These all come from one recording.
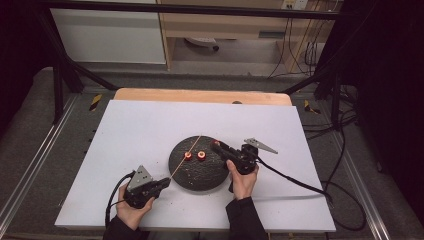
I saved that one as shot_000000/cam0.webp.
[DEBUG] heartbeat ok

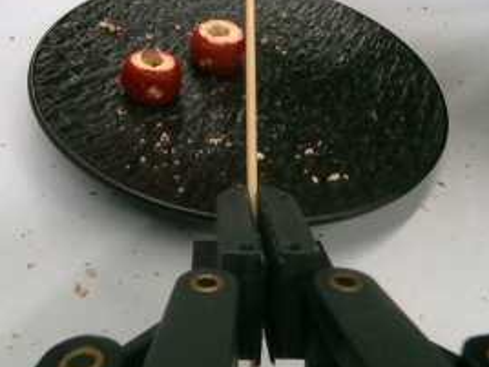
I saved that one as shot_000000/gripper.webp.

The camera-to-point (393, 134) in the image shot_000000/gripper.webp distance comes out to 19.6cm.
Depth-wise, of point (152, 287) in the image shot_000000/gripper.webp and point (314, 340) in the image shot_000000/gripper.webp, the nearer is point (314, 340) in the image shot_000000/gripper.webp.
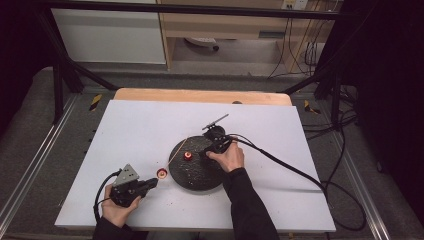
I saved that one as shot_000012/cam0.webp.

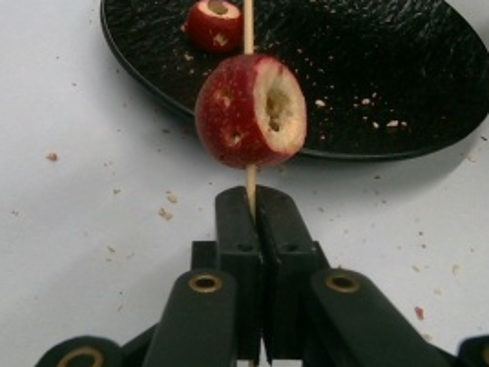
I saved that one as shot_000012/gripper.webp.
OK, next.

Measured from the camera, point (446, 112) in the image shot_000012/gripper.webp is 19.4cm away.
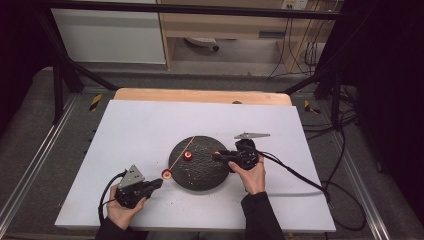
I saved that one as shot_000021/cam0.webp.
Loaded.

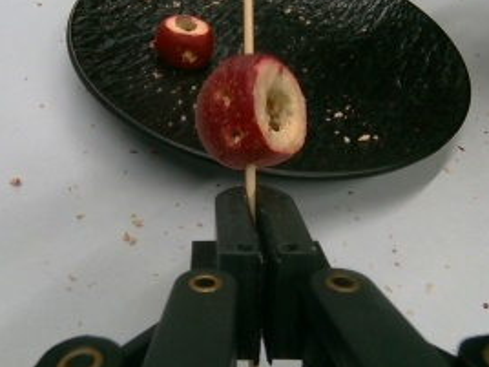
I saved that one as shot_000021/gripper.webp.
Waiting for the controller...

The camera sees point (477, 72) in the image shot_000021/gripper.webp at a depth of 26.5cm.
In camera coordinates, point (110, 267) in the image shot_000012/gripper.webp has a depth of 13.4cm.
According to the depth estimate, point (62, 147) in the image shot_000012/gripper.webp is 16.3cm from the camera.
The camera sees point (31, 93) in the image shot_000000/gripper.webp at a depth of 16.7cm.
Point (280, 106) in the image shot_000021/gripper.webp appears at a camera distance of 8.7cm.
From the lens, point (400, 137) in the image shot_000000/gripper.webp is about 19.4cm away.
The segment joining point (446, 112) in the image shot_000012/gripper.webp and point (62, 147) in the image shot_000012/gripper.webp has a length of 17.5cm.
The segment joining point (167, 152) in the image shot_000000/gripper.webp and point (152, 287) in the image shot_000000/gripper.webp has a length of 5.9cm.
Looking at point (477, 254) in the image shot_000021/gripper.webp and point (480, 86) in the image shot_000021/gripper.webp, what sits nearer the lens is point (477, 254) in the image shot_000021/gripper.webp.
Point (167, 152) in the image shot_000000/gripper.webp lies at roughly 17.0cm from the camera.
